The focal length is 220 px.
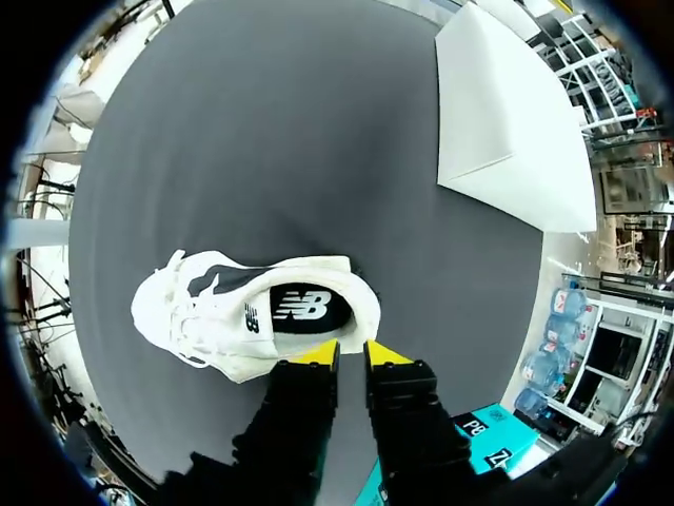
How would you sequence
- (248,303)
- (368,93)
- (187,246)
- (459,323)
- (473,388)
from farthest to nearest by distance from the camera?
1. (473,388)
2. (459,323)
3. (368,93)
4. (187,246)
5. (248,303)

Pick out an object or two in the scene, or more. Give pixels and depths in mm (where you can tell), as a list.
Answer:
- shoebox (484,436)
- white lid (516,127): 139 mm

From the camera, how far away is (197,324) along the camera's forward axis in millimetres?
153

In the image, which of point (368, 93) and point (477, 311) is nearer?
point (368, 93)

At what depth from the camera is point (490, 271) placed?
31.0 cm

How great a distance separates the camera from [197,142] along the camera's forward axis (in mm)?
205

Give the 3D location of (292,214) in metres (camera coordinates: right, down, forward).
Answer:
(-0.069, -0.051, 0.241)

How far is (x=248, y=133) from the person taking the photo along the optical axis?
0.723ft

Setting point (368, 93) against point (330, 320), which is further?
point (368, 93)

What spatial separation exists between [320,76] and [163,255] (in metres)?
0.322

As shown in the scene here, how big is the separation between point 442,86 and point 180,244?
44.7 centimetres

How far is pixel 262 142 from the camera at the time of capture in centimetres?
22.6

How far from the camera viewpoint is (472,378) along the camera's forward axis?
32.3 centimetres

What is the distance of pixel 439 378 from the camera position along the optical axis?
304 mm

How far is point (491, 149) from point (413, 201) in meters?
0.124

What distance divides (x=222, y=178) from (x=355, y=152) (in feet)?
0.544

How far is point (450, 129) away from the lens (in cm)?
24.4

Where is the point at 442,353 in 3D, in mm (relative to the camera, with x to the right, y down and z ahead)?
(138, 145, 300)
